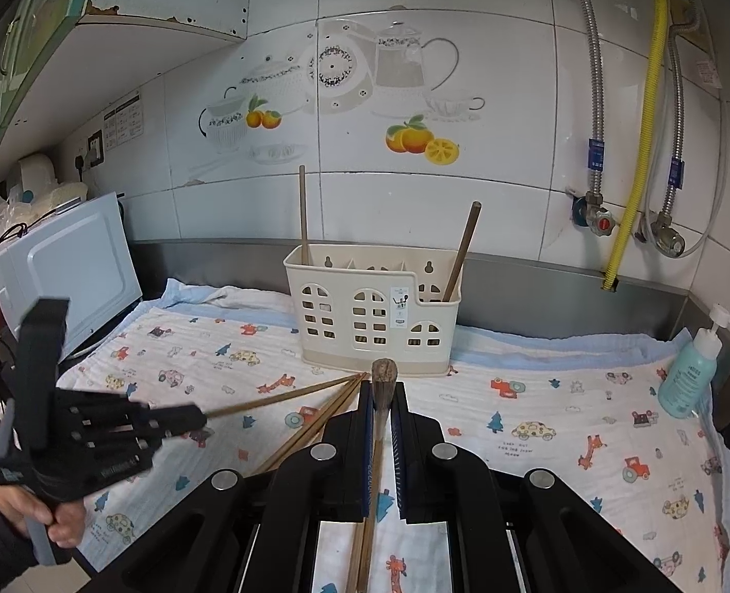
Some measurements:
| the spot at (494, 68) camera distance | 309 millimeters |
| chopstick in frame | YES |
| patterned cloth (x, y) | (558, 414) |
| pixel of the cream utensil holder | (372, 316) |
